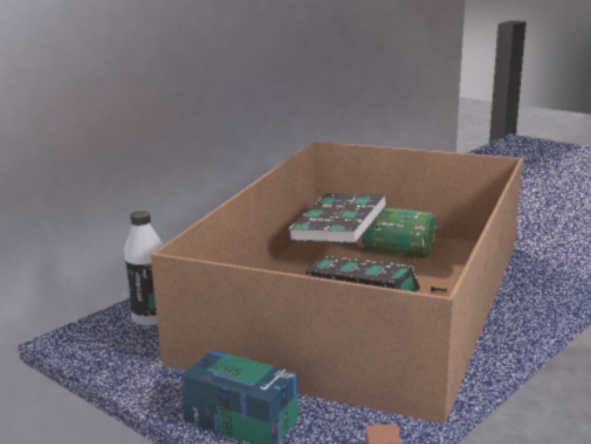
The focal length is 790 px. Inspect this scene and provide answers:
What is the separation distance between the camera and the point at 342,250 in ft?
4.841

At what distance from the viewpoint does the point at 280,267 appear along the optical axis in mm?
1405

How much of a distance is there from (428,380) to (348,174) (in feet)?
2.195

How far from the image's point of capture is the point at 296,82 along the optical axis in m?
1.778

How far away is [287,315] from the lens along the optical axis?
3.268 ft

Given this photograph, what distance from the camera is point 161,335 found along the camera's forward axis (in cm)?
108.7

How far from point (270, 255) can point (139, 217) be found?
317 millimetres

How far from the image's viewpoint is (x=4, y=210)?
1298 mm

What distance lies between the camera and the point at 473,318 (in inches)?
42.70

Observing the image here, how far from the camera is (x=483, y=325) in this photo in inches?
46.91

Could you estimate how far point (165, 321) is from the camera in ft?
3.530

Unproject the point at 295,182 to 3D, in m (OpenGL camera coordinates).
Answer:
(0.000, 0.073, -1.491)

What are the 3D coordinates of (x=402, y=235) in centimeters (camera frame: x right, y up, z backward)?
(18.8, -2.3, -139.9)

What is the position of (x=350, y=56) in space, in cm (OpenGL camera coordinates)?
(13.0, 39.2, -190.2)

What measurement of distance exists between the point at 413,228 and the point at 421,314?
1.586ft
